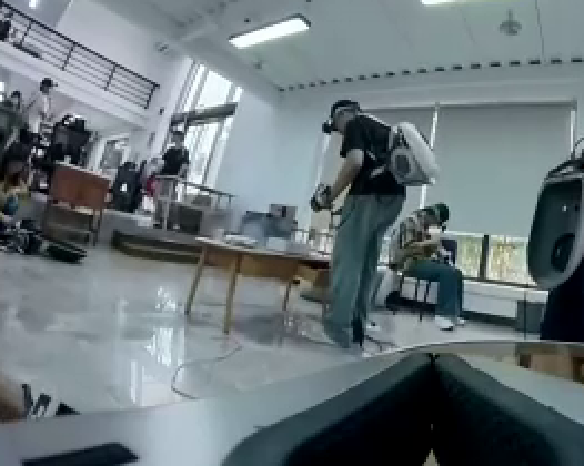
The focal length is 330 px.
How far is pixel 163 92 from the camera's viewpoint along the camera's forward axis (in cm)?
678.0

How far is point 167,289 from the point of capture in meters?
2.744

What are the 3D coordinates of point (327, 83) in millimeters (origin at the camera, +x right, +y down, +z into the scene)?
(432, -2261, 4883)

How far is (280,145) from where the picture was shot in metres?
5.379

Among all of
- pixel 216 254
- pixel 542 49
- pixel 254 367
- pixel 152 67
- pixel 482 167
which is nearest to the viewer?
pixel 254 367

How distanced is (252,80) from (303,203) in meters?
2.000

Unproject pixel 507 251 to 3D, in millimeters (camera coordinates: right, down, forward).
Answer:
(2182, 253, 2999)

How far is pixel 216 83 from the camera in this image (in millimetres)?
5762

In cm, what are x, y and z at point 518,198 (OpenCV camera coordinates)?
(231.4, -32.5, 293.0)

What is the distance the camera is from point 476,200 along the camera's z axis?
10.754 feet

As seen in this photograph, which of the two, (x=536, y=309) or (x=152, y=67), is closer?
(x=536, y=309)

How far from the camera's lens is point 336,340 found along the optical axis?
195.9 centimetres

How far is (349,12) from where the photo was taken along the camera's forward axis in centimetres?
303.1

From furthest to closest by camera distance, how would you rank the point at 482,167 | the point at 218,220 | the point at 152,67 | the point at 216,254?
1. the point at 152,67
2. the point at 218,220
3. the point at 482,167
4. the point at 216,254

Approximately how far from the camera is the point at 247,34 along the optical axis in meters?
3.464

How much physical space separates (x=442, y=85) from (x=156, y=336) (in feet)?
12.519

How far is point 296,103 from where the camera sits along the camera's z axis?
17.292ft

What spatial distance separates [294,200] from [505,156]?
298.5 cm

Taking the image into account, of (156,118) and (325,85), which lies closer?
(325,85)

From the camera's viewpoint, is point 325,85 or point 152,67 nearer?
point 325,85

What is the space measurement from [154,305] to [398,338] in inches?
62.04

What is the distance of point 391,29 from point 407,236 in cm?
222.0

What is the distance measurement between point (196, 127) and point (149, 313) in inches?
184.46
